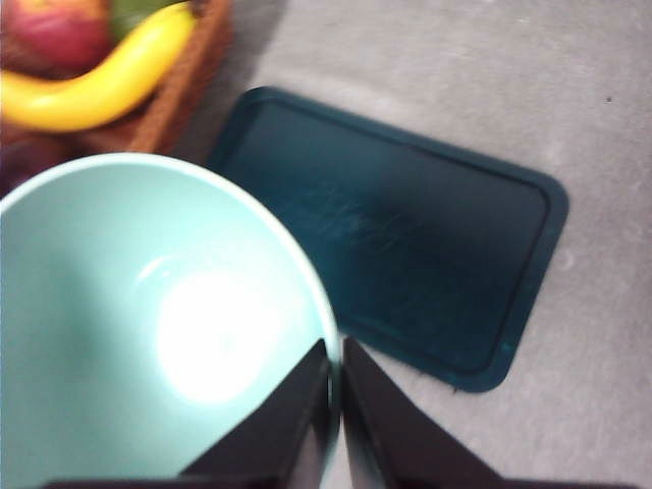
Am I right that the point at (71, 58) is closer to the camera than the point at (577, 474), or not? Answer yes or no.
No
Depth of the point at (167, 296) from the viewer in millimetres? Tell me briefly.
Somewhere near 172 mm.
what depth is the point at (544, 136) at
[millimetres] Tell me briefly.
I'd say 336 mm.
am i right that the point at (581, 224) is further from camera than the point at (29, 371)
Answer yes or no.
Yes
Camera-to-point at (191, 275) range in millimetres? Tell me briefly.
The camera is 172 mm from the point at (191, 275).
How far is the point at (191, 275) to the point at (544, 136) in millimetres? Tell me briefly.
Just about 279 mm.
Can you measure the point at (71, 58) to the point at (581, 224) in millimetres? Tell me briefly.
That's roughly 399 mm.
